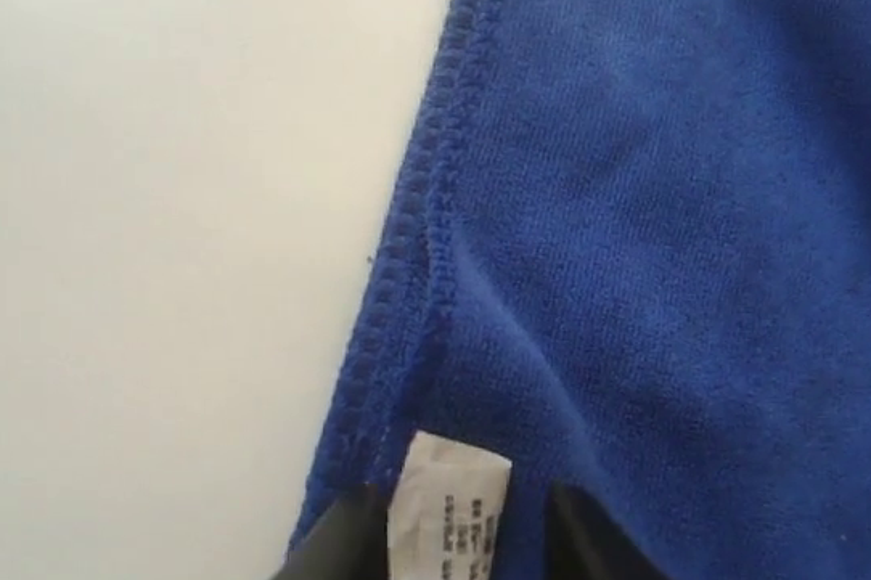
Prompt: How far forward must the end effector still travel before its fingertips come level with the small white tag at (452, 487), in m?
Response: 0.009 m

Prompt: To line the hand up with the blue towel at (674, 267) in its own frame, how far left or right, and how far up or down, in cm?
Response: right by 4.0 cm, then up by 3.1 cm

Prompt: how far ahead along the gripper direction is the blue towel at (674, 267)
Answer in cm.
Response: 4.5 cm

